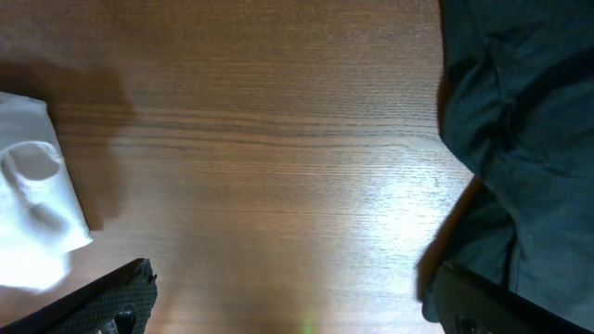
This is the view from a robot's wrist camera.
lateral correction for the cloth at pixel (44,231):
left
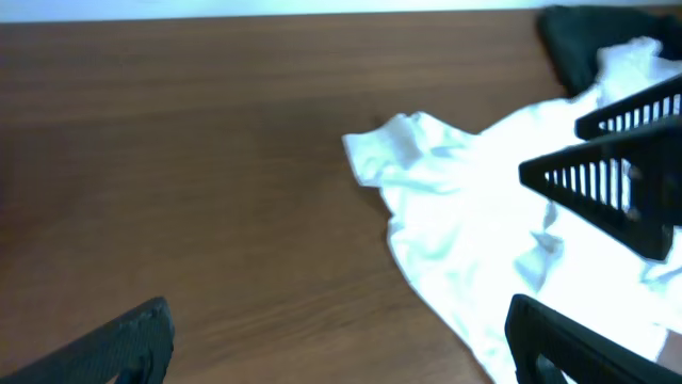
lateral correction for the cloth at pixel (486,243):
right
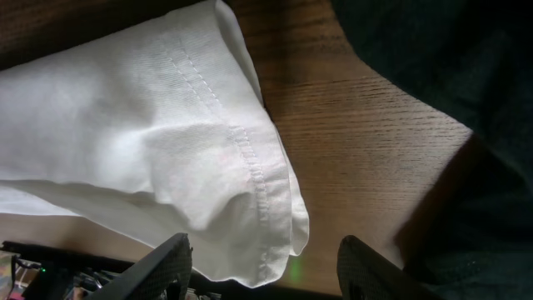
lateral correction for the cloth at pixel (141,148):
left
